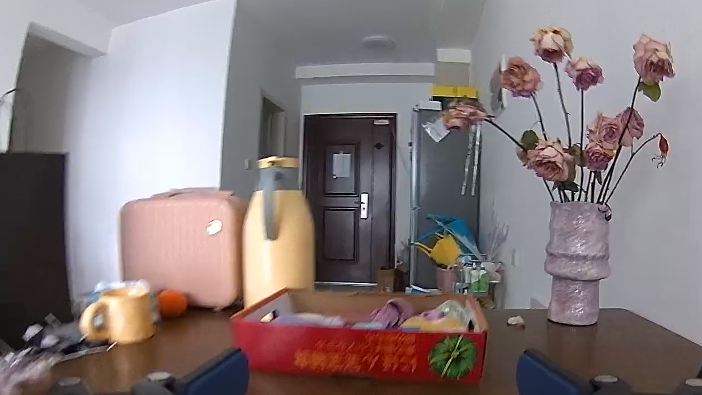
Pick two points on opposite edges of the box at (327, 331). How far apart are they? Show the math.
Actual size ≈ 32.4 cm
Endpoints: (231, 327), (486, 340)
Apparent size = √((486 - 231)² + (340 - 327)²) = 255 px
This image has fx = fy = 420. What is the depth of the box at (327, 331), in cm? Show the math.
Distance = focal length · actual size / apparent size = 420 · 32.4 / 255 = 53.4 cm
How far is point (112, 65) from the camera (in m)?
2.91
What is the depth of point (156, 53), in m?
2.88
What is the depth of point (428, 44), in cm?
392.9
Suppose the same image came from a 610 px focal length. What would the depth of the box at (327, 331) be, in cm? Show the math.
Distance = focal length · actual size / apparent size = 610 · 32.4 / 255 = 77.5 cm
